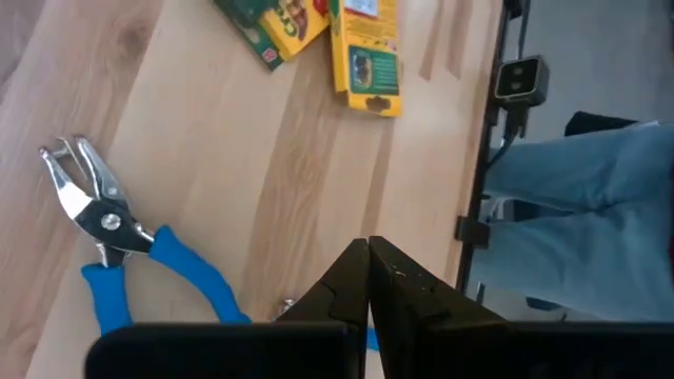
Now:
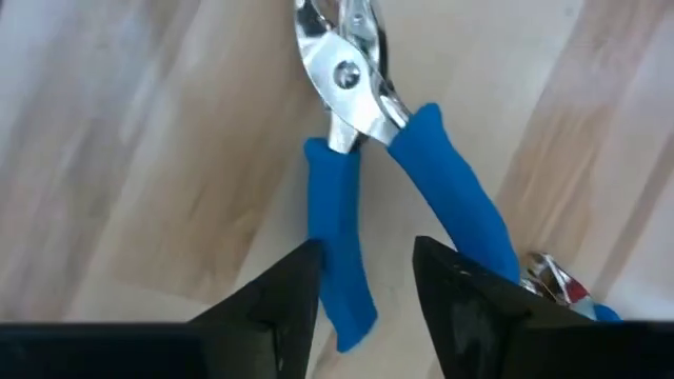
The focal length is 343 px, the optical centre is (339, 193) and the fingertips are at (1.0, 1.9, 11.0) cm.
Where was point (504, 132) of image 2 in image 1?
[239, 220]
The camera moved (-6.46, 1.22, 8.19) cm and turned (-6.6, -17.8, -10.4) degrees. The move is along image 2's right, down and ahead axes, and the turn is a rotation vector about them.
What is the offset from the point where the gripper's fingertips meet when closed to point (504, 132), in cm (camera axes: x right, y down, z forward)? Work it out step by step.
In image 1: (239, 220)
Lens distortion: small
Without the rotation = (239, 220) rotated by (6.6, 17.8, 10.4) degrees = (348, 172)
Parallax in x = 348 - 504 = -156 px
Pixels from centre = 348 - 339 = 9 px
Depth = (focal length * move right - pixels from centre * move ahead) / parallax = (343 * (-6.46) - 9 * 8.19) / (-156) = (-2215.78 - 73.71) / (-156) = -2289.49 / (-156) = 14.7 cm
Right of the camera = (x - centre x) * depth / focal length = (504 - 339) * 14.7 / 343 = 7.1 cm
Down from the camera = (y - centre y) * depth / focal length = (132 - 193) * 14.7 / 343 = -2.6 cm
From the fingertips = (right, down, depth) - fingertips = (7.1, -2.6, 14.7) - (1.0, 1.9, 11.0) = (6.1, -4.5, 3.7) cm
Between the fingers? no
